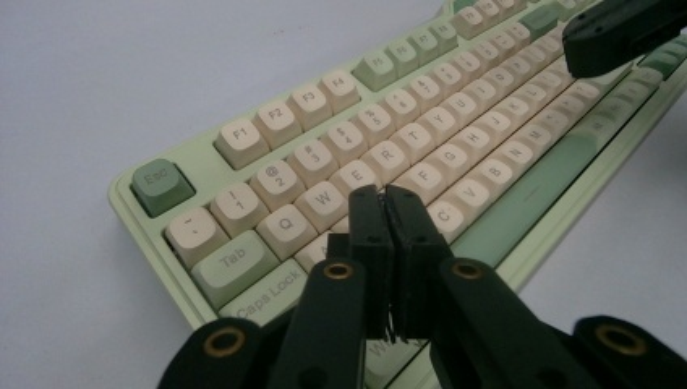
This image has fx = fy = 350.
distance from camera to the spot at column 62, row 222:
16.3 cm.
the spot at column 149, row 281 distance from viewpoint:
15.1 cm.
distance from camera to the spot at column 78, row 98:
21.1 cm.
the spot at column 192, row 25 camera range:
26.2 cm.
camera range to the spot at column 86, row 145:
19.0 cm.
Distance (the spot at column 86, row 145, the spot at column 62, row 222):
4.9 cm.
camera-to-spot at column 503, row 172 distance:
16.0 cm.
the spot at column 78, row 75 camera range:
22.2 cm.
